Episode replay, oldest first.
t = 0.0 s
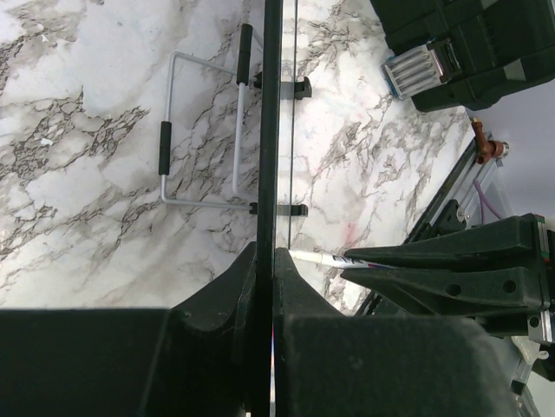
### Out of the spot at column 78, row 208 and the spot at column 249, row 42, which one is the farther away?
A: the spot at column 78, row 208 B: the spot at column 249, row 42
B: the spot at column 249, row 42

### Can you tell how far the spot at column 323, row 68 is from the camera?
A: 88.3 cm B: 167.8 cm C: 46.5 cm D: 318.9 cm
C: 46.5 cm

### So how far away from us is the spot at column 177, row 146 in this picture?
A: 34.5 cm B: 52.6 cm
A: 34.5 cm

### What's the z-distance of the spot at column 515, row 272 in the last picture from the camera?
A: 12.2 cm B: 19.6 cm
B: 19.6 cm

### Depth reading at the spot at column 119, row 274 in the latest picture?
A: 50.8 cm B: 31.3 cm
B: 31.3 cm

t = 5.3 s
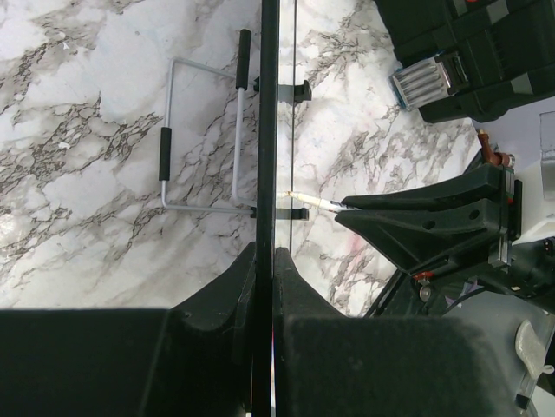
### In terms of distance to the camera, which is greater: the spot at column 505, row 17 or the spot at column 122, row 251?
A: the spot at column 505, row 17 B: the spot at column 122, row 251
A: the spot at column 505, row 17

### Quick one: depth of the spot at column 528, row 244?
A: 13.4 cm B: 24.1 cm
B: 24.1 cm

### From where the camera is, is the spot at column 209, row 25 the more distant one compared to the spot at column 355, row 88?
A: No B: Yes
A: No

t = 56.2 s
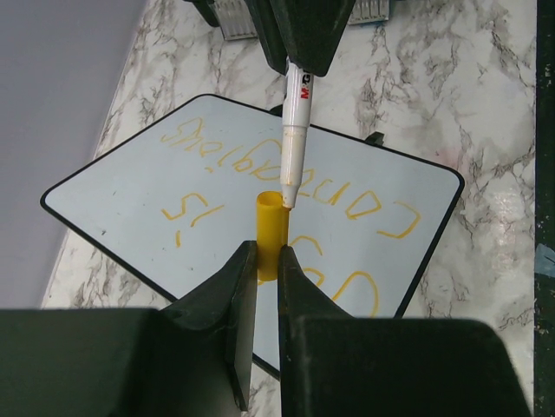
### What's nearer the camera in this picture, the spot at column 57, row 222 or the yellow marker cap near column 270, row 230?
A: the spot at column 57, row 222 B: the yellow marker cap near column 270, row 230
B: the yellow marker cap near column 270, row 230

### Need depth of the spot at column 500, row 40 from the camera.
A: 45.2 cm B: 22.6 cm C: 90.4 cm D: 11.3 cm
A: 45.2 cm

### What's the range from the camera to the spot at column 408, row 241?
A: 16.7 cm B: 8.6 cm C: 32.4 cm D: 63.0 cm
C: 32.4 cm

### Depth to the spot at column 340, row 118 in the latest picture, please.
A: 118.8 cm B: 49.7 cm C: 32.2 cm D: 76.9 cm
B: 49.7 cm

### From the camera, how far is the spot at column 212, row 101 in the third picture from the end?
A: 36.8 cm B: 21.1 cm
A: 36.8 cm

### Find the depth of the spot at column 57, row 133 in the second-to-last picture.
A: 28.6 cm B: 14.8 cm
A: 28.6 cm

